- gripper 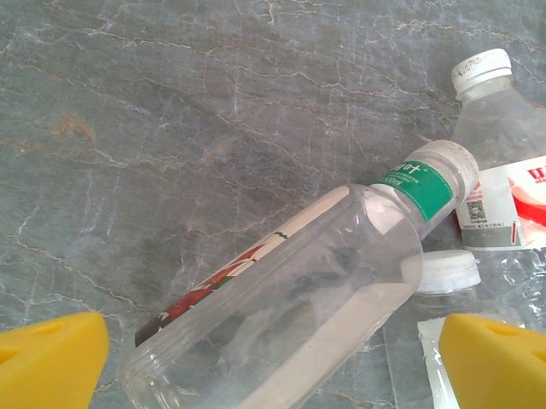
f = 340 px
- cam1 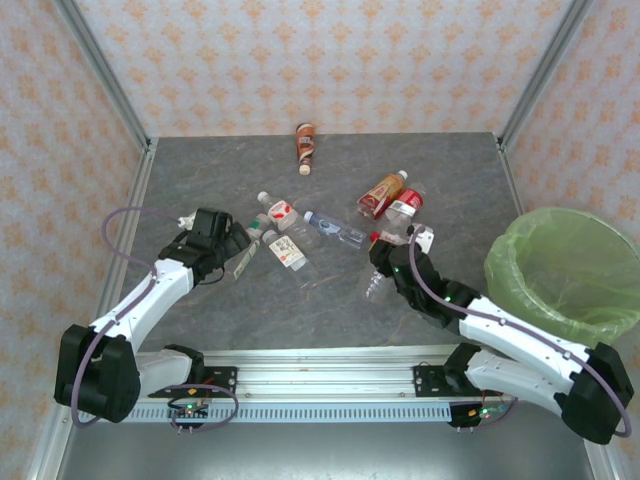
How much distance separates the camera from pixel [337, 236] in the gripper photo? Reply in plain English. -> It's 15.0 cm away.
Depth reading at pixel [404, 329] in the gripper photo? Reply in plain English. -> Roughly 21.4 cm.
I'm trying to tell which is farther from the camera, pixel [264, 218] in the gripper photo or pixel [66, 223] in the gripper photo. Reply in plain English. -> Pixel [264, 218] in the gripper photo.
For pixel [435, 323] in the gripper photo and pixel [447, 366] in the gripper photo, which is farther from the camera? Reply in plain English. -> Pixel [435, 323] in the gripper photo is further.
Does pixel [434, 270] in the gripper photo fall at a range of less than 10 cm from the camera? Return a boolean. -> False
